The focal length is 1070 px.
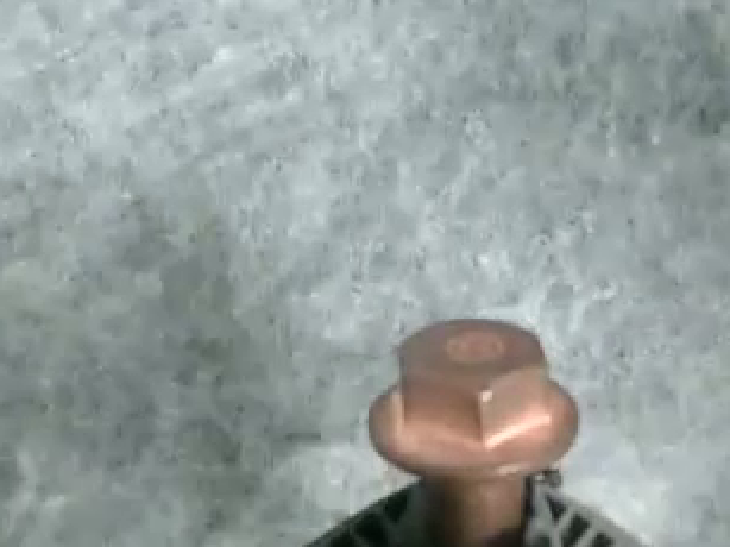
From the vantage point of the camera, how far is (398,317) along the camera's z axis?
18.3cm

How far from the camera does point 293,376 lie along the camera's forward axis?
185mm

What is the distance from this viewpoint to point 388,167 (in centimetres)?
18.6

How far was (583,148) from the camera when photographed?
180 mm

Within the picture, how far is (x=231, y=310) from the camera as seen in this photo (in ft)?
0.62

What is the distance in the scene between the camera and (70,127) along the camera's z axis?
0.641ft

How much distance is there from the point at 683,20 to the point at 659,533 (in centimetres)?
8.6

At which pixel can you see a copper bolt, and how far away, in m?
(476, 498), 0.109 m

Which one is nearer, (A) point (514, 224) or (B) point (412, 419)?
(B) point (412, 419)

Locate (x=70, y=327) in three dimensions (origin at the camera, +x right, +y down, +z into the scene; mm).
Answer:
(-51, 10, 193)

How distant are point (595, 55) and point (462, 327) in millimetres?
88

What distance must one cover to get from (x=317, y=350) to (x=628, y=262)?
55mm

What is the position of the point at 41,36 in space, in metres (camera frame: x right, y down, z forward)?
(-0.055, -0.040, 0.197)

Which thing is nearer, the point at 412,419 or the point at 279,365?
the point at 412,419

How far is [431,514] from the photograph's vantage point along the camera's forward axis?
113 mm

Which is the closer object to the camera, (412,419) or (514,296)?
(412,419)

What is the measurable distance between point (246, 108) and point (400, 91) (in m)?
0.03

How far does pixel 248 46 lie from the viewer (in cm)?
19.1
